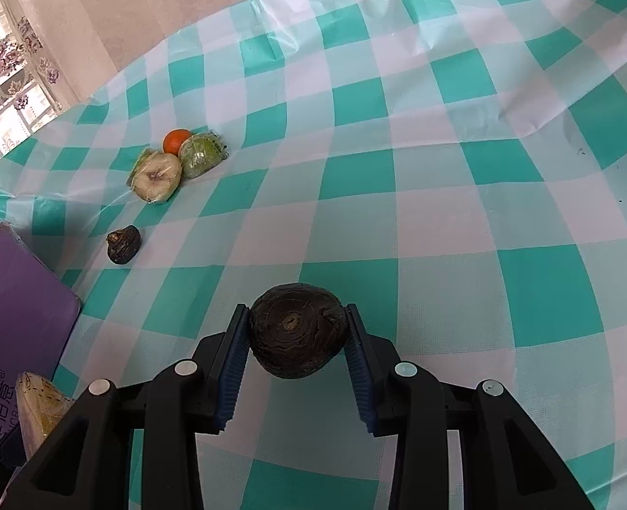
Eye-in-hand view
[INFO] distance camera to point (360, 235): 18 centimetres.
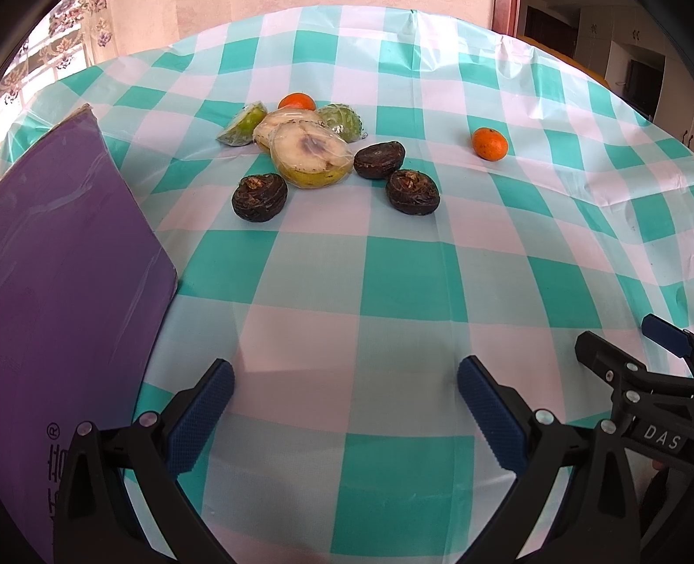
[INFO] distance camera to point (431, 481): 8 centimetres.
